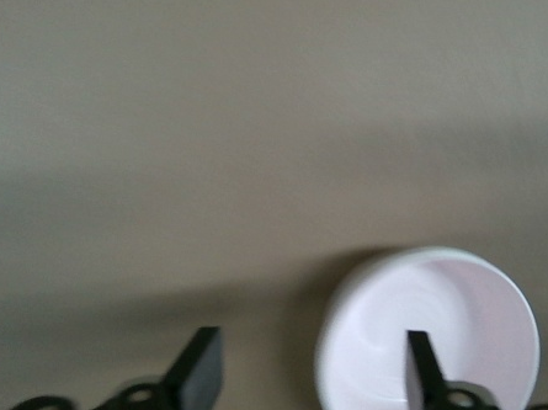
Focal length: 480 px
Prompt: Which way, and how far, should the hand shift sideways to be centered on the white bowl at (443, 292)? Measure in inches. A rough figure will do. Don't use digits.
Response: Right: three inches

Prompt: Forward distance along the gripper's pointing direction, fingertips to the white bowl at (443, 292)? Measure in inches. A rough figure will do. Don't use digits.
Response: Four inches

